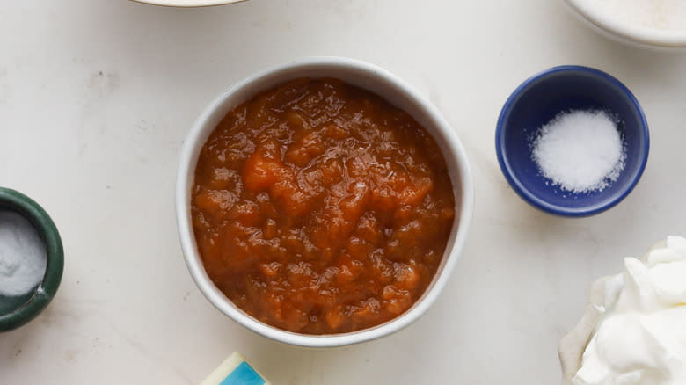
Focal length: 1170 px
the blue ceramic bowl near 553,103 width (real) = 6.5cm.
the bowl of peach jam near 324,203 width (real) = 12.0cm.
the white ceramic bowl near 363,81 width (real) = 12.0cm.
